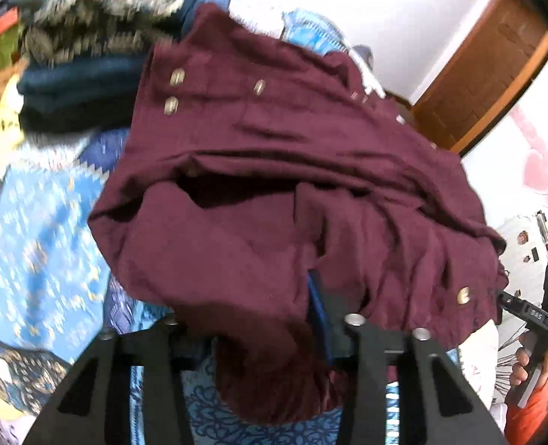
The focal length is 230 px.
Work out how far the spot at pixel (121, 82) is from the camera's viewpoint. Roughly is fine. 0.17 m
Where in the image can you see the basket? I'd need a view that shows the basket, and this one doesn't.
At which pixel can you see a maroon shirt, and how far away, in m? (264, 185), 0.15 m
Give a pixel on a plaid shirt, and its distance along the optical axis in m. I don't see a plaid shirt.
